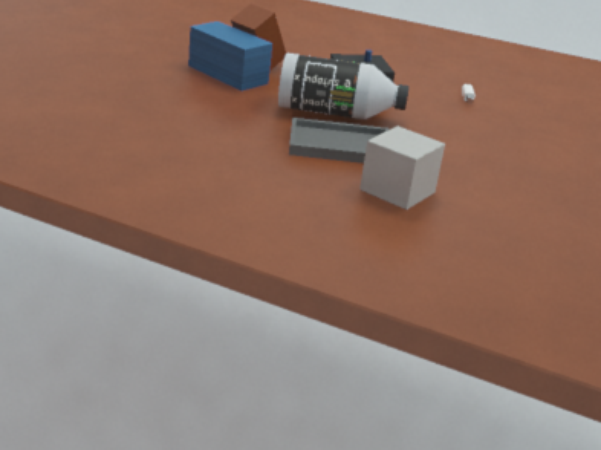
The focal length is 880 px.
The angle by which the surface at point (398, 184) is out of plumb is 0°.
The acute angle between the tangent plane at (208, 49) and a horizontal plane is 90°.
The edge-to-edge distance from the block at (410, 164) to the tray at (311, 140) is 2 centimetres.
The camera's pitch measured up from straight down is 61°.
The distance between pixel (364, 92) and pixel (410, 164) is 20 centimetres.
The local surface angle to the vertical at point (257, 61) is 0°.
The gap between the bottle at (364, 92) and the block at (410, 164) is 12 centimetres.
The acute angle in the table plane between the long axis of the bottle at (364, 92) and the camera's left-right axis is 8°.
